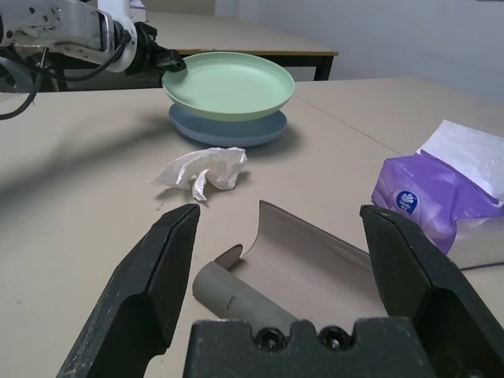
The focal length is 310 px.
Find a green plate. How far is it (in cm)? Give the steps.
Pixel: (223, 86)
Endpoints: (164, 86), (294, 86)
Size in the image = 294 − 164 = 130 px
Actual size ≈ 19.1 cm
Depth = focal length × actual size / size in the image = 310 × 19.1 / 130 = 45.5 cm
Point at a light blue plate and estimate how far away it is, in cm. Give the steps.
Pixel: (263, 130)
Endpoints: (175, 124), (282, 131)
Size in the image = √((282 − 175)² + (131 − 124)²) = 107 px
Actual size ≈ 15.9 cm
Depth = focal length × actual size / size in the image = 310 × 15.9 / 107 = 46.1 cm
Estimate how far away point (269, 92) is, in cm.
48.7
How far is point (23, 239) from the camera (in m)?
0.260
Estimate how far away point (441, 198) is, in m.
0.295
